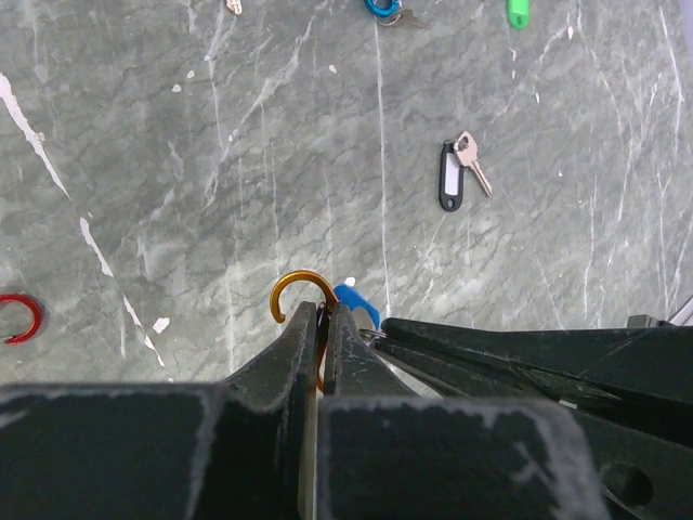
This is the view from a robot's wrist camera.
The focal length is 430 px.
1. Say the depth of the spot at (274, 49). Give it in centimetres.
Around 24.0 centimetres.
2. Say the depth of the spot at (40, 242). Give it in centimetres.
Around 19.2 centimetres.
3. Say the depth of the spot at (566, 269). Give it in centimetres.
Around 37.3 centimetres.
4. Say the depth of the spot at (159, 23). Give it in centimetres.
Around 21.1 centimetres.
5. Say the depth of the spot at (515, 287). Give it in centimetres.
Around 34.2 centimetres.
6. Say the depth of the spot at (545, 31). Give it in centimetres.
Around 34.7 centimetres.
